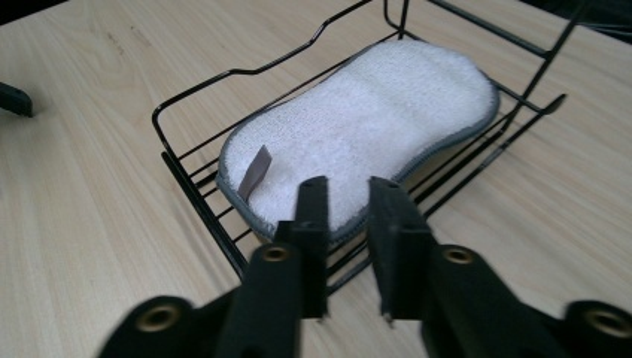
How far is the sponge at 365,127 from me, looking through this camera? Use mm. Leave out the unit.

174

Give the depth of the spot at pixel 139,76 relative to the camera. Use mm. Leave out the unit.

299

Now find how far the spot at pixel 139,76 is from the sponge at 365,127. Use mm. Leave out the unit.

237

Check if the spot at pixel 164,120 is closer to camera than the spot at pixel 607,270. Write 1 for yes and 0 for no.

0

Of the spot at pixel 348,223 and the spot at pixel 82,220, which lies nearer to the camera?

spot at pixel 348,223

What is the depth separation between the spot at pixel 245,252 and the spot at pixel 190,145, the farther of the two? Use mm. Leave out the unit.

51

